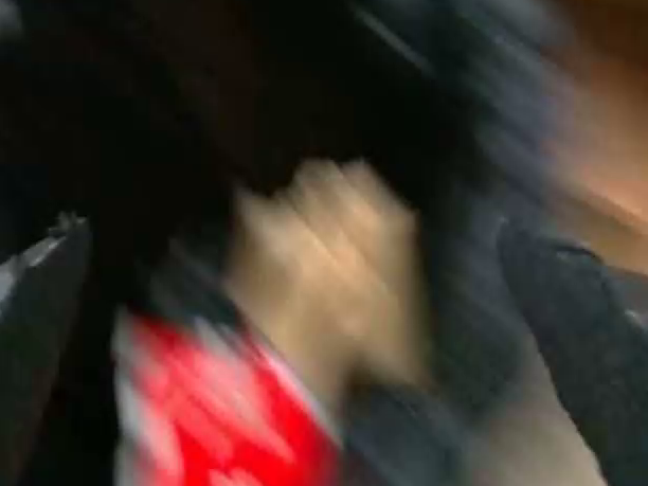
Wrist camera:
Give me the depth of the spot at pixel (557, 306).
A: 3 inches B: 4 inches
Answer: B
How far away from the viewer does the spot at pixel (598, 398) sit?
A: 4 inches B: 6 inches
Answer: A
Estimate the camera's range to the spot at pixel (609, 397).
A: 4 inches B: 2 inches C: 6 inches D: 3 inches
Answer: A
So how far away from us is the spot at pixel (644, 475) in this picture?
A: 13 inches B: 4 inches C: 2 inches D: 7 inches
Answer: B
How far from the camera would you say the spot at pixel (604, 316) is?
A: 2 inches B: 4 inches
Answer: B
